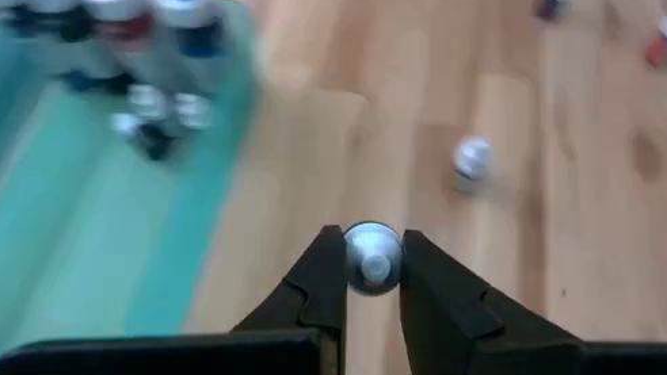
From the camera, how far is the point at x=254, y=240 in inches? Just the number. 11.1
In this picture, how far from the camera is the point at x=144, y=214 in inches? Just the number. 11.8
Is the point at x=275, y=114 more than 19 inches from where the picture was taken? No.
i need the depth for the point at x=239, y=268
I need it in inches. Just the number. 10.8
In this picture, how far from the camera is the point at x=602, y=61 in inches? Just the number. 12.4
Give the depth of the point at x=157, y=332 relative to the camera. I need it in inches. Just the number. 10.3
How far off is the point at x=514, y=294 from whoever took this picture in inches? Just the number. 9.9
